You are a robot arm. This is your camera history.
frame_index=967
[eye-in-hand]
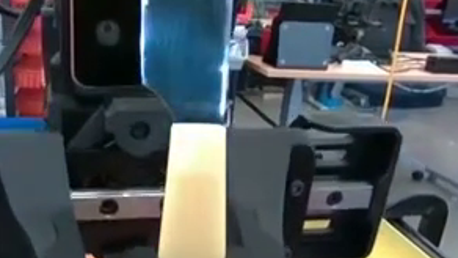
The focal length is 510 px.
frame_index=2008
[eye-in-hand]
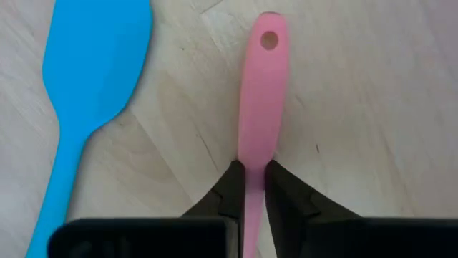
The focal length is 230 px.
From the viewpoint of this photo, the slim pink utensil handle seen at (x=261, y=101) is 8.3 centimetres away.
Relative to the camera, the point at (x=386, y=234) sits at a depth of 3.5 centimetres.
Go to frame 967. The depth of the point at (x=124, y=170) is 17.4 centimetres.
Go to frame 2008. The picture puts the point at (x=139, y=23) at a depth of 7.4 centimetres.
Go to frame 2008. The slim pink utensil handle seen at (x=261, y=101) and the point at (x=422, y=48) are 6.1 centimetres apart.
